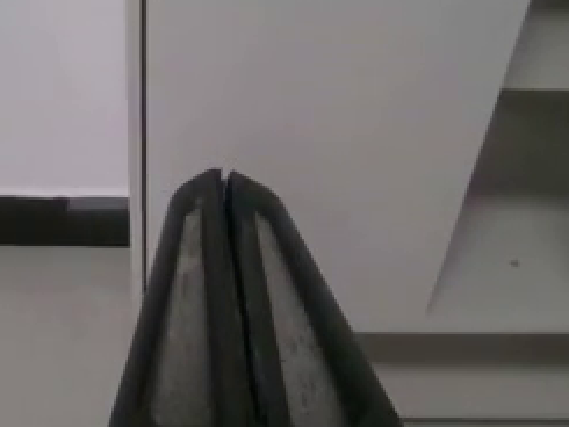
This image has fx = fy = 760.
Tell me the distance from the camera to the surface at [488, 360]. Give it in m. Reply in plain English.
0.871 metres or so.

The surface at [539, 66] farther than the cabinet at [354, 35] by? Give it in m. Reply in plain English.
Looks like 0.145 metres.

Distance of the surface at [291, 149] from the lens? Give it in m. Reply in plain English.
Looks like 0.575 metres.

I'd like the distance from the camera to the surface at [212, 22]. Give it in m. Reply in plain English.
The surface at [212, 22] sits about 0.503 metres away.

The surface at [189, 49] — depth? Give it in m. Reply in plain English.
It's 0.511 metres away.

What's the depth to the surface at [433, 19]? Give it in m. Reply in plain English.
The depth is 0.530 metres.

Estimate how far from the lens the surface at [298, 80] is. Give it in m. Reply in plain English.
Close to 0.540 metres.

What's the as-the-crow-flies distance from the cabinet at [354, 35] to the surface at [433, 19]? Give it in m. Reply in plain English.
Best guess: 0.053 metres.

